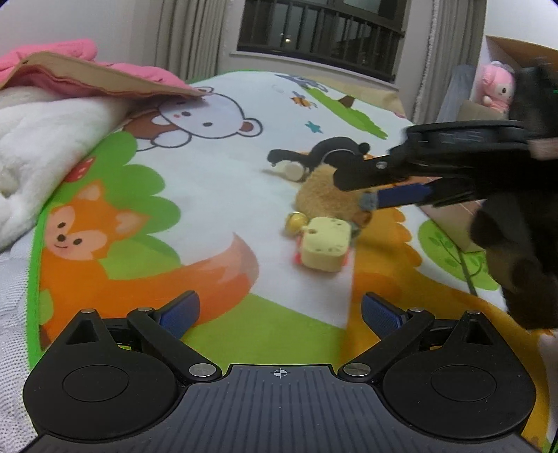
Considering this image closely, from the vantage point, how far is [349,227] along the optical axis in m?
0.231

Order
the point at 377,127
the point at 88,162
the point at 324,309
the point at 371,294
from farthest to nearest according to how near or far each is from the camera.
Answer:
the point at 377,127 → the point at 88,162 → the point at 324,309 → the point at 371,294

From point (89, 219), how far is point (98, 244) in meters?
0.040

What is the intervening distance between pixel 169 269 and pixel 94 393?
155 millimetres

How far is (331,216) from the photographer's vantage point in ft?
0.809

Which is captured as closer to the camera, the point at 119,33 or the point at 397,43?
the point at 119,33

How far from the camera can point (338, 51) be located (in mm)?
1859

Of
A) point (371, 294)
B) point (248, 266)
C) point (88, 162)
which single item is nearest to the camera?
point (371, 294)

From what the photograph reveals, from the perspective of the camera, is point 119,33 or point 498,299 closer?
point 498,299

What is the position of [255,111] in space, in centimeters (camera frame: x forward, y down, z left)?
(50.0, -23.5, 4.8)

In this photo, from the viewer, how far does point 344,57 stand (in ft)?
6.202

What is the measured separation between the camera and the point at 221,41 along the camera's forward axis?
5.150 ft

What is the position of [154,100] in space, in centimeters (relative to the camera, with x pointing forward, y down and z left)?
(41.0, -23.6, 23.4)

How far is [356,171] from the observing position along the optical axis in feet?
0.542

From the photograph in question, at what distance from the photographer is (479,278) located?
0.798 feet

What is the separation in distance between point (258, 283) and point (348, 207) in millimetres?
111

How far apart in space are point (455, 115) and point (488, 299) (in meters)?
2.294

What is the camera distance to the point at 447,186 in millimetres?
183

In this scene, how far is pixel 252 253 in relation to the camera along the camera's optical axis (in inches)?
8.85

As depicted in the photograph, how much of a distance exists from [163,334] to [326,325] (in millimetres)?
122

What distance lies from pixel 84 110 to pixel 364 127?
66.3 cm

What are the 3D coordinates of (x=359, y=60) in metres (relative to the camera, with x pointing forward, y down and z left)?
(1.904, -1.472, -0.707)

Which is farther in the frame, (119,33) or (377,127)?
(119,33)
